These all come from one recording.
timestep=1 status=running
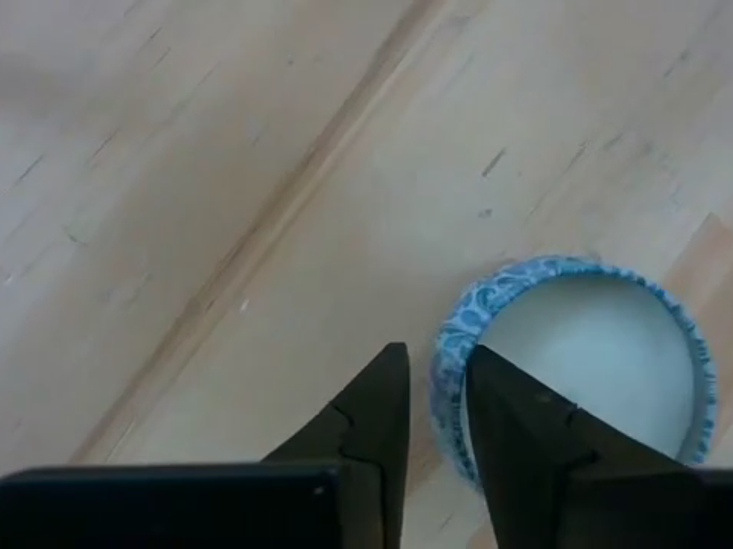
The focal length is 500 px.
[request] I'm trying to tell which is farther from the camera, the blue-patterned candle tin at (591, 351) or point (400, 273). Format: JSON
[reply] {"estimate": "point (400, 273)"}
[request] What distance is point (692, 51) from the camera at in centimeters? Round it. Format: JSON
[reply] {"estimate_cm": 14}
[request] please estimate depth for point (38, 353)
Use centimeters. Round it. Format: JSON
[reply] {"estimate_cm": 14}
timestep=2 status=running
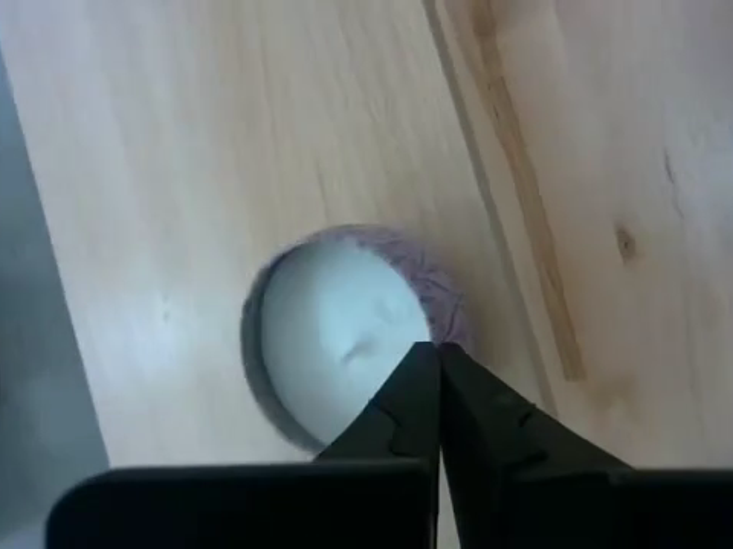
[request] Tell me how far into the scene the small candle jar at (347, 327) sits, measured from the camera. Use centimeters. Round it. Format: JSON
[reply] {"estimate_cm": 13}
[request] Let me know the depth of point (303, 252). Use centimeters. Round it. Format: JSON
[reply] {"estimate_cm": 13}
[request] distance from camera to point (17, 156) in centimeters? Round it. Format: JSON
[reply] {"estimate_cm": 186}
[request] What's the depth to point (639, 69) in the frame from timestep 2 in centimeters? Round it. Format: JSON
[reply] {"estimate_cm": 24}
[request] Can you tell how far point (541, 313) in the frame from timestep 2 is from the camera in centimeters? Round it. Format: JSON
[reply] {"estimate_cm": 27}
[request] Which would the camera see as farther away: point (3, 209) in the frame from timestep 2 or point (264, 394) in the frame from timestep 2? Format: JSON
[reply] {"estimate": "point (3, 209) in the frame from timestep 2"}
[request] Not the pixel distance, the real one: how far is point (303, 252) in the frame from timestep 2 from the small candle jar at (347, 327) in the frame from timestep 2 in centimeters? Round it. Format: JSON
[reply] {"estimate_cm": 2}
